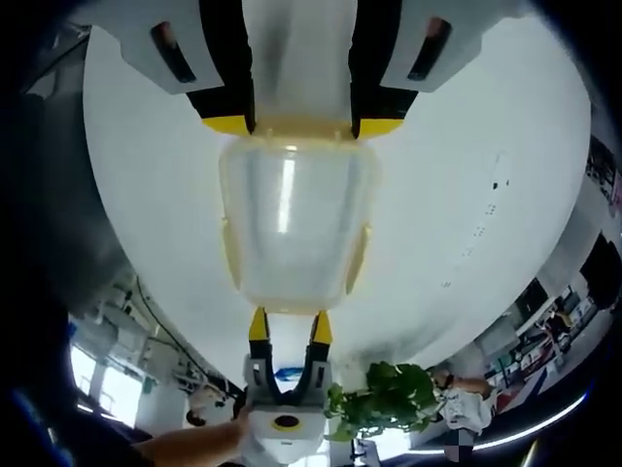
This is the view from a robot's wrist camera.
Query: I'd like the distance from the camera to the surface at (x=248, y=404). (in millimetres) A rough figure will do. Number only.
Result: 168
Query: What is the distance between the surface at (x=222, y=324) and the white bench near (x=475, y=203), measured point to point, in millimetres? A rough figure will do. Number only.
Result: 517
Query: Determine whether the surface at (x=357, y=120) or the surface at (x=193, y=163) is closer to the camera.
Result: surface at (x=357, y=120)
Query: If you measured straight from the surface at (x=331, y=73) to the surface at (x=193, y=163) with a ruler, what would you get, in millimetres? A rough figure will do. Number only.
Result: 163
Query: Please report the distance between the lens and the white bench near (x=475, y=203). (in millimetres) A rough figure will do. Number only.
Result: 213
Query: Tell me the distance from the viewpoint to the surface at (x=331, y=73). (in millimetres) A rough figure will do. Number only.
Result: 137
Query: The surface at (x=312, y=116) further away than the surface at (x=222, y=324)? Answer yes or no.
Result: No.
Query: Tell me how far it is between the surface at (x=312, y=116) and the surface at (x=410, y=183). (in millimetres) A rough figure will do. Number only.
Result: 127
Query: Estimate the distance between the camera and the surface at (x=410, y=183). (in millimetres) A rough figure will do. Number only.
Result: 201
